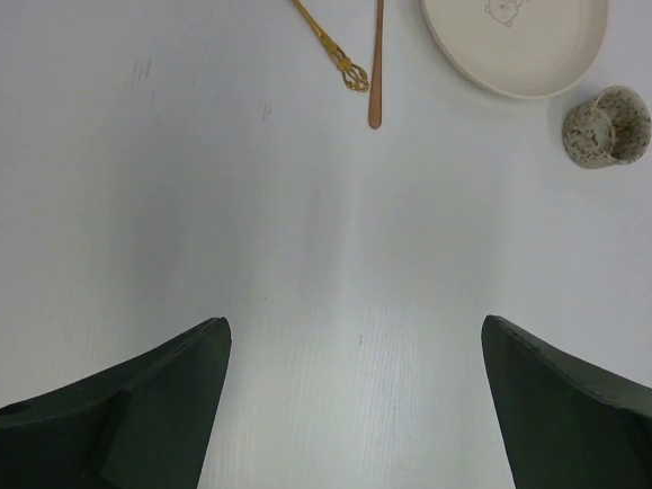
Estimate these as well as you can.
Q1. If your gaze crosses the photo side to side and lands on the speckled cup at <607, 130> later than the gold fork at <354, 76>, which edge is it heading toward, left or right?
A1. right

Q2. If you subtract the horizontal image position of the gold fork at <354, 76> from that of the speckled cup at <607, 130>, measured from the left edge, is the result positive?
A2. yes

